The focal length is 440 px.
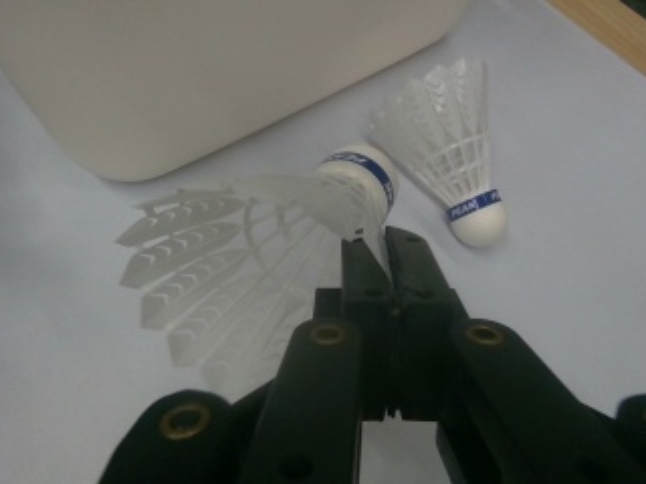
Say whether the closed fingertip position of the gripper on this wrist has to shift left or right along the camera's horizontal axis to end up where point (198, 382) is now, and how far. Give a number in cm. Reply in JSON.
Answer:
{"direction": "left", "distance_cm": 6.1}

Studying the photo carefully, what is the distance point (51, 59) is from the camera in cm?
13.4

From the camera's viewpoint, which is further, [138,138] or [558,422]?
[138,138]

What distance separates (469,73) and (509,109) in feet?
0.280

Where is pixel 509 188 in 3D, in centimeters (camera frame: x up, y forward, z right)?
(2.9, 23.2, 10.0)

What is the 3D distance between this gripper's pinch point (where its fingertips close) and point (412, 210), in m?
0.114

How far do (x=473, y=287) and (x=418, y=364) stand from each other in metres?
0.138

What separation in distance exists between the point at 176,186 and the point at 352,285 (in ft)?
0.496

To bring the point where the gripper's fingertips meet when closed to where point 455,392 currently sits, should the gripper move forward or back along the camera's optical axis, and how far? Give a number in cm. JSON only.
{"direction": "back", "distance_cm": 4.4}

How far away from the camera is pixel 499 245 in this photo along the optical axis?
0.708ft

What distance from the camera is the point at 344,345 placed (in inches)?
2.74

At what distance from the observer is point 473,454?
62mm

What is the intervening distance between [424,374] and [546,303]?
0.509 ft

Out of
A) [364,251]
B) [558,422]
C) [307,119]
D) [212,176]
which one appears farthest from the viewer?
[307,119]

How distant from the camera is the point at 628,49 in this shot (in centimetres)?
33.1

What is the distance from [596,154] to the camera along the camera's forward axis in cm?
25.0

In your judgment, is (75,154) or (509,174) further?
(509,174)

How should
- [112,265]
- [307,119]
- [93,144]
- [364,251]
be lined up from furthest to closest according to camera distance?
[307,119]
[112,265]
[93,144]
[364,251]

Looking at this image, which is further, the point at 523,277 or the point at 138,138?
the point at 523,277

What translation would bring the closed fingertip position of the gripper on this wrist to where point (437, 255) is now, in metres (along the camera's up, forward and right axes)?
(0.000, 0.098, 0.043)

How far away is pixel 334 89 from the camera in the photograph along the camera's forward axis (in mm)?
233

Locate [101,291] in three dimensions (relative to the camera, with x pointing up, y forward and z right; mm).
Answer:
(-21, 187, -93)

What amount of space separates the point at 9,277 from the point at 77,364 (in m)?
0.050

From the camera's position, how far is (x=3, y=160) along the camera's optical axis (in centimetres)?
21.0

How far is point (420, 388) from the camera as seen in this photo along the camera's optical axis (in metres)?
0.076

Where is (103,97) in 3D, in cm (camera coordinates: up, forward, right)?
(5.0, 15.3, -7.6)

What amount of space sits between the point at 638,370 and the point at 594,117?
0.502 feet
